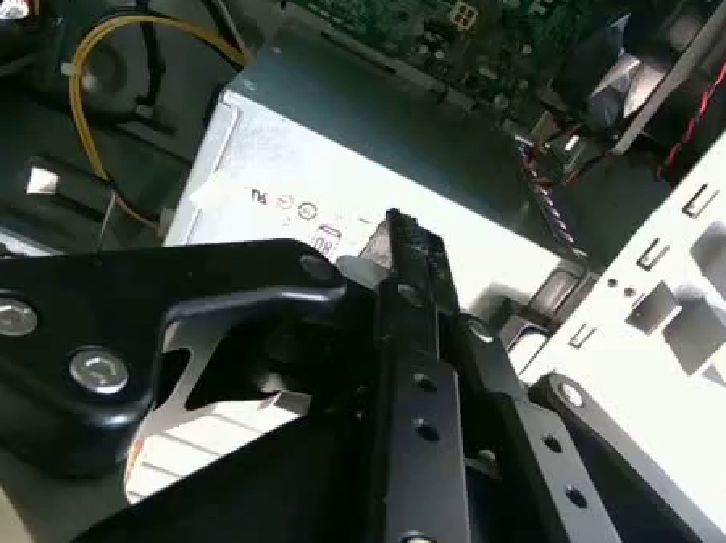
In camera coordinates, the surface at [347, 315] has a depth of 4.7 inches.
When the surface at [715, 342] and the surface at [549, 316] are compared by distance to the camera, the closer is the surface at [549, 316].
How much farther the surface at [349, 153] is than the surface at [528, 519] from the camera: 5.1 inches.
